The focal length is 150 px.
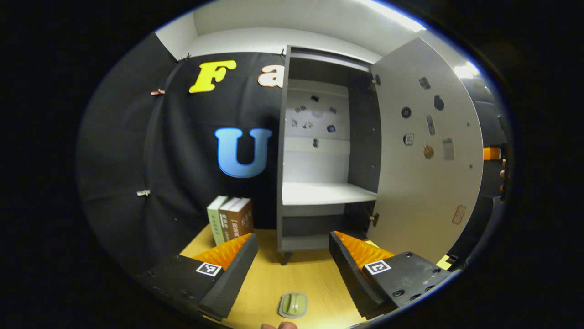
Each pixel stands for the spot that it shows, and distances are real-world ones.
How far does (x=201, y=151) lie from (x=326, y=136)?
0.67 meters

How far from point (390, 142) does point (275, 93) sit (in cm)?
70.1

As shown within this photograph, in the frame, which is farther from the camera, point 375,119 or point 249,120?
point 249,120

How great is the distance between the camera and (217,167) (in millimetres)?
718

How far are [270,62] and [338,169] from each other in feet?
3.01

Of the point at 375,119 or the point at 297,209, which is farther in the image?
the point at 297,209

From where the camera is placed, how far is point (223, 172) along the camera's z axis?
72.9 centimetres

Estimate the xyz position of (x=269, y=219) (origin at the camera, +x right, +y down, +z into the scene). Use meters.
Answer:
(-0.125, 0.347, 0.799)

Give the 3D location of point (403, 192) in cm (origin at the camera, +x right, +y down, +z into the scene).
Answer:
(32.3, 8.1, 32.3)

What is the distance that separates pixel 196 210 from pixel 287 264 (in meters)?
0.62

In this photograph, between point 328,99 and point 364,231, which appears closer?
point 364,231

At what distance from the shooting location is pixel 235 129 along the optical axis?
728 mm

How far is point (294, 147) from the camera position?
0.68 metres

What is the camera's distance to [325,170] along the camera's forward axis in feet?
2.33

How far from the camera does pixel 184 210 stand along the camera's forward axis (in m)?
0.67

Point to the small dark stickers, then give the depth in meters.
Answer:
(331,129), 0.700 meters

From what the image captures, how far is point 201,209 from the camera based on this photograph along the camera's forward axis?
0.71 metres

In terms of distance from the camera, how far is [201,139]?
0.68 metres
